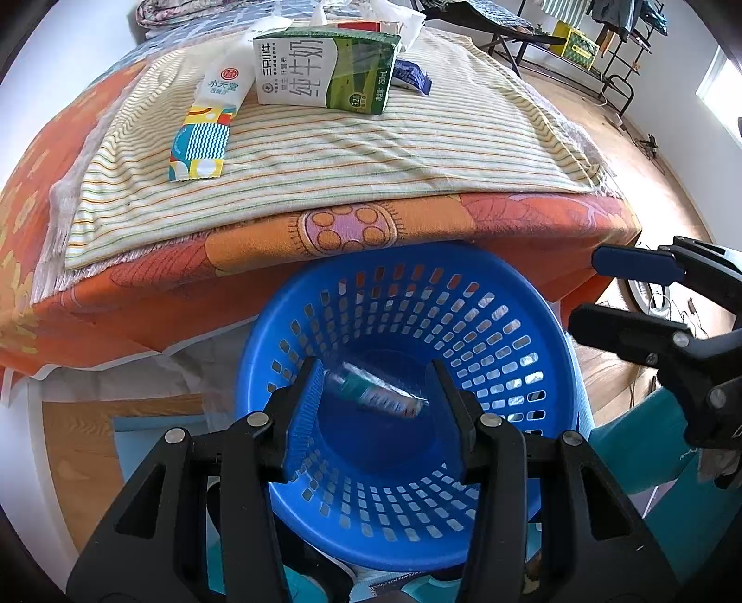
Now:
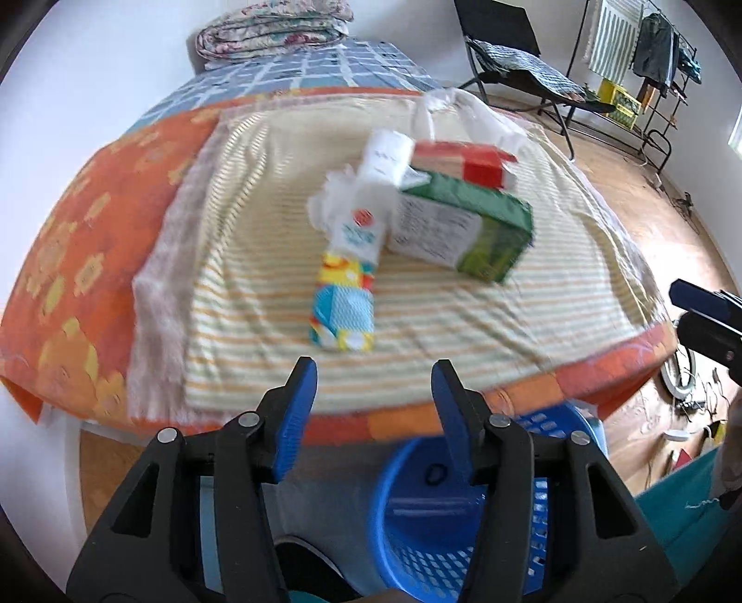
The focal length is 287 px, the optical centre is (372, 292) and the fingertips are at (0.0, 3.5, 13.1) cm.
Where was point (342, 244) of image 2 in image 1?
[206, 95]
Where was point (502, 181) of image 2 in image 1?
[377, 29]
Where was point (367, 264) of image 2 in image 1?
[229, 107]
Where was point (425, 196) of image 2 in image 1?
[277, 36]
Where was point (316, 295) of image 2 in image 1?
[176, 137]
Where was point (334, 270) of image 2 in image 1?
[195, 115]
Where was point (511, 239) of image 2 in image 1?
[371, 56]
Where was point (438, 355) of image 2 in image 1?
[295, 172]
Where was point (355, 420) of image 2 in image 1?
[194, 241]
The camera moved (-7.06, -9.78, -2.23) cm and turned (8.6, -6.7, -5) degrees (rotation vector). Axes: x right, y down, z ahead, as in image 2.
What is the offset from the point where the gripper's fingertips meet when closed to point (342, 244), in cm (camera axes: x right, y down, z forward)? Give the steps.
In image 1: (206, 95)
Lens distortion: too large to triangulate
Estimated depth ≈ 20.6 cm
Right of the camera = (x - centre x) × depth / focal length = (342 - 372) × 20.6 / 287 = -2.2 cm
Down from the camera = (y - centre y) × depth / focal length = (244 - 292) × 20.6 / 287 = -3.4 cm
From the fingertips = (right, down, depth) - fingertips = (-2.2, -3.4, 20.6) - (0.0, 3.5, 13.1) = (-2.2, -6.9, 7.5) cm
If I closed now, would that point be between the fingertips? no
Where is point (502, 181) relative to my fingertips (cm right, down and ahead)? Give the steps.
In image 1: (377, 29)
Lens distortion: too large to triangulate
Estimated depth ≈ 22.7 cm
Right of the camera ≈ 11.9 cm
Down from the camera ≈ -10.1 cm
From the fingertips = (right, down, depth) - fingertips = (11.9, -10.1, 22.7) - (0.0, 3.5, 13.1) = (11.9, -13.6, 9.6) cm
If I closed now, would that point be between the fingertips? no
